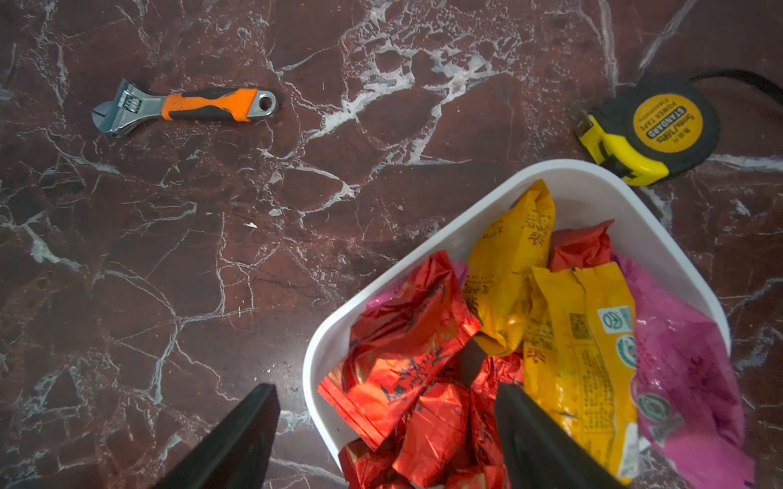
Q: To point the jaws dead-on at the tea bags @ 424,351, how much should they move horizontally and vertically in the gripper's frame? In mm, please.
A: Move 24 millimeters to the right and 48 millimeters down.
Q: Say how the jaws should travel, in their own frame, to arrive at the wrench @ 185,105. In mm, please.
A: Using the gripper's own axes, the move from the fingertips to the wrench @ 185,105 is 197 millimeters to the left, 78 millimeters up and 231 millimeters forward.
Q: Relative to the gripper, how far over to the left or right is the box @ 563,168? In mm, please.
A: Around 111 millimeters to the right.
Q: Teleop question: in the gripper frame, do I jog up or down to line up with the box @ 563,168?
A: For pointing at the box @ 563,168, the required vertical shift in the gripper frame is up.
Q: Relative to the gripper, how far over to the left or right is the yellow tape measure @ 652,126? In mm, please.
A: Around 189 millimeters to the right.
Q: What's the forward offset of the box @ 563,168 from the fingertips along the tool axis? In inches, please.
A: Looks like 4.4 inches.
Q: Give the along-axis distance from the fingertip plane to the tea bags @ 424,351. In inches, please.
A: About 2.5 inches along the axis.
